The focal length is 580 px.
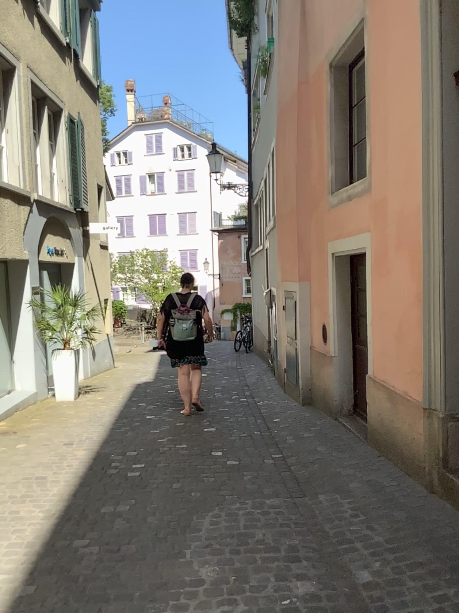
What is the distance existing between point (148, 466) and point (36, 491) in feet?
2.90

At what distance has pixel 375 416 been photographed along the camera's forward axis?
4549 mm

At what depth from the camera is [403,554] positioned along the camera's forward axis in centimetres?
284

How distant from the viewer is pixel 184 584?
2672 mm

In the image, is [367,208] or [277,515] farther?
[367,208]

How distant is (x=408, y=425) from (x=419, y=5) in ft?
8.47

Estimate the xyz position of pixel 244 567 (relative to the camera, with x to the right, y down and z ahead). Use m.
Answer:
(0.07, 1.27, 2.82)

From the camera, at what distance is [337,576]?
8.86ft

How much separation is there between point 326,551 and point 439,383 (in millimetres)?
1218

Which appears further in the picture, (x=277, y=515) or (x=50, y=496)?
(x=50, y=496)

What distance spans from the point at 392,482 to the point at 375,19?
131 inches

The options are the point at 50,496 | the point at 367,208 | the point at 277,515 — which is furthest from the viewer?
the point at 367,208

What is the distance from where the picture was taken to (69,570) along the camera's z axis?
2819 millimetres

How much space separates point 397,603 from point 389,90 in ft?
10.7

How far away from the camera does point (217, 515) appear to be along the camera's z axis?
11.5 feet

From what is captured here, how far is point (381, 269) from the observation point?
4.35 m

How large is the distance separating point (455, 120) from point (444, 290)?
38.5 inches

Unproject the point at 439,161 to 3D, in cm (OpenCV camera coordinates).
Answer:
(123, -85, 343)

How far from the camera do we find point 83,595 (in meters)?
2.58

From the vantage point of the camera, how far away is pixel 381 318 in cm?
439

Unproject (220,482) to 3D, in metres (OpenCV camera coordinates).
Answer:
(-0.07, 1.26, 4.14)

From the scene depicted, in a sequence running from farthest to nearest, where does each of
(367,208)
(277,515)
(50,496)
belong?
(367,208) → (50,496) → (277,515)
